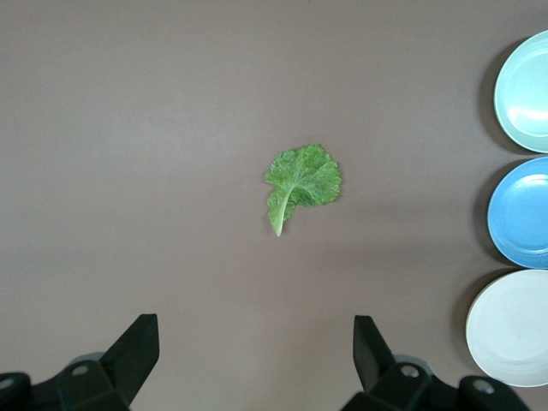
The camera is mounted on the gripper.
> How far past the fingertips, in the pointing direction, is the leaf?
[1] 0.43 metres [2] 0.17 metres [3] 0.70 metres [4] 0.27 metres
1
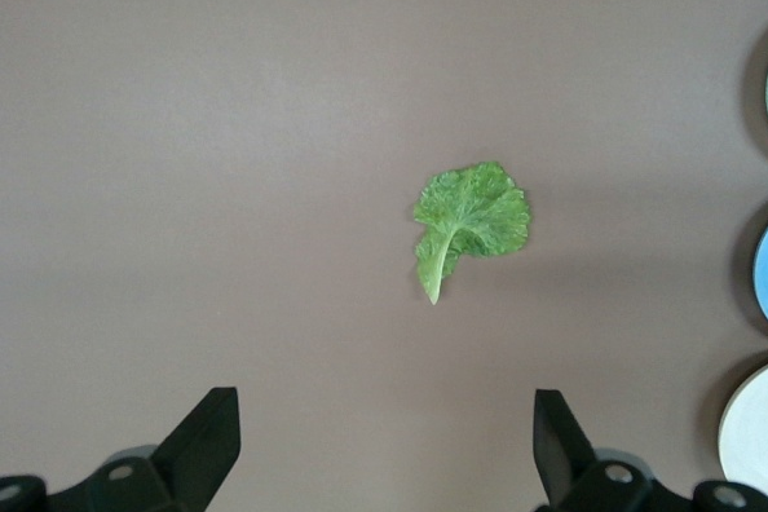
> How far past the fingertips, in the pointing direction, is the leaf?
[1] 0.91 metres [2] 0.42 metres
2
